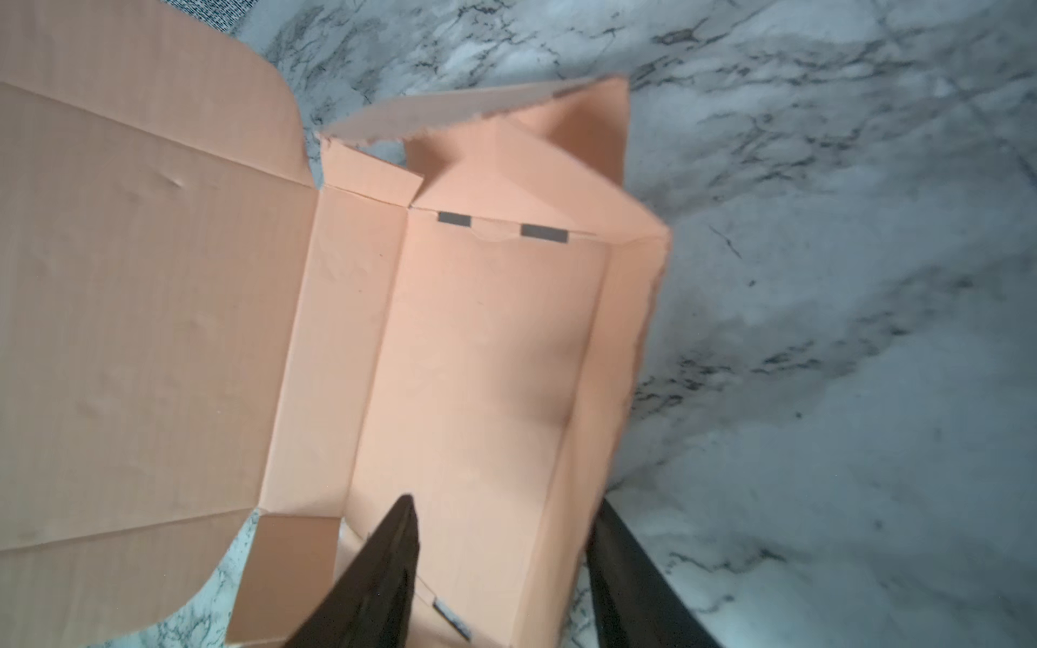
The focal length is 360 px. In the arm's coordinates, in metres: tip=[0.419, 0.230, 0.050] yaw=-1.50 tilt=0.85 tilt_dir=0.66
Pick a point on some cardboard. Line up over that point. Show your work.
Cardboard: at (275, 345)
Spot straight below the gripper: (550, 499)
Gap right in the picture ≈ -0.093 m
Gap up in the picture ≈ 0.047 m
Picture right, in the arm's axes = (cos(yaw), sin(yaw)) = (cos(-1.50), sin(-1.50)) = (0.071, -0.997)
Picture up, in the arm's axes = (-sin(yaw), cos(yaw)) = (0.997, 0.071)
Move = gap right × picture right + gap up × picture up = -0.093 × (0.071, -0.997) + 0.047 × (0.997, 0.071) = (0.040, 0.096) m
New position = tip + move = (0.419, 0.230) + (0.040, 0.096) = (0.459, 0.326) m
Distance to move = √(0.040² + 0.096²) = 0.104 m
Already lined up (within 0.02 m)? 0.104 ≥ 0.02, so no
